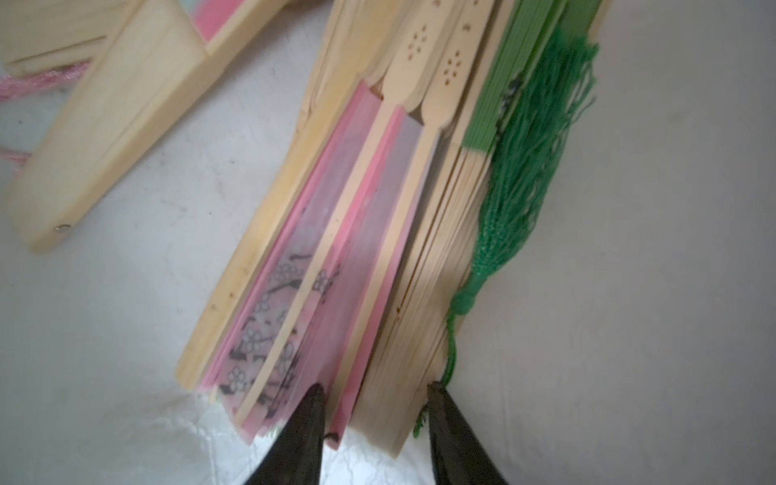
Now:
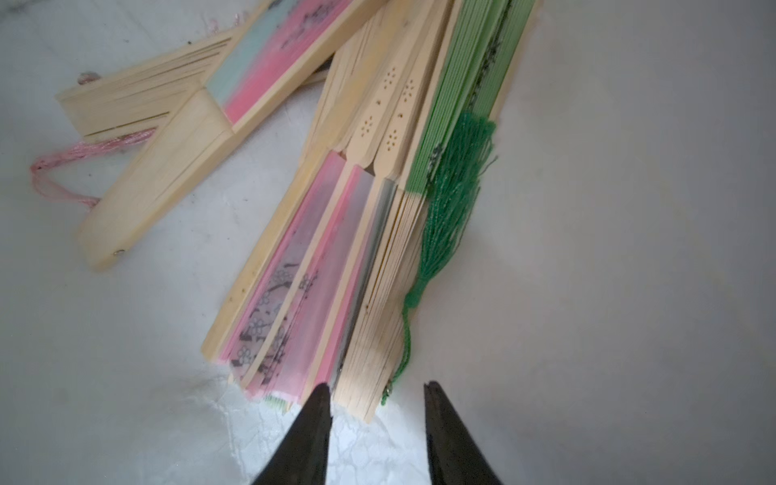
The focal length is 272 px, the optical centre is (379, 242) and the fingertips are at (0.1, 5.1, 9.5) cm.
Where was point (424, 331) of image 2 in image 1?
[476, 343]
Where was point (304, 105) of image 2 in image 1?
[311, 29]
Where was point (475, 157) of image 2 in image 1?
[568, 96]
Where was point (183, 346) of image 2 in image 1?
[152, 353]
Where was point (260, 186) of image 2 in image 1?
[252, 144]
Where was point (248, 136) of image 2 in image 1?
[232, 66]
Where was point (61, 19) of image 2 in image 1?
out of view
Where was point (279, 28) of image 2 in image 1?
out of view
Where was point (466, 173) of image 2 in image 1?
[554, 120]
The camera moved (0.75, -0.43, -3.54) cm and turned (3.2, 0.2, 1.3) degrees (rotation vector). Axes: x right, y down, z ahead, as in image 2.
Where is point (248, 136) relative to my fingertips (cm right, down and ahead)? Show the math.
Same point in image 1: (232, 66)
Lens distortion: small
With the camera's turn undone = (232, 66) rotated by (-3.2, -0.2, -1.3) degrees = (232, 90)
Shift in y = 90 - 136 = -46 px
Pixels from centre = 90 - 242 = -152 px
Depth = (focal length * move down - pixels from centre * move ahead) / shift = (272 * (-0.43) - (-152) * (-3.54)) / (-46) = (-116.96 - 538.08) / (-46) = -655.04 / (-46) = 14.2 cm
Right of the camera ≈ -6.8 cm
Down from the camera ≈ -5.2 cm
Offset = (right, down, depth) - fingertips = (-6.8, -5.2, 14.2) - (0.1, 5.1, 9.5) = (-6.9, -10.3, 4.7) cm
Between the fingers? no
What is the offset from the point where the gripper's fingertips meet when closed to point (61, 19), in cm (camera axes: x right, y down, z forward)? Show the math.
Same point in image 1: out of view, so can't triangulate
Depth ≈ 15.7 cm
Right of the camera ≈ -18.4 cm
Down from the camera ≈ -12.1 cm
Offset = (right, down, depth) - fingertips = (-18.4, -12.1, 15.7) - (0.1, 5.1, 9.5) = (-18.5, -17.2, 6.2) cm
Between the fingers? no
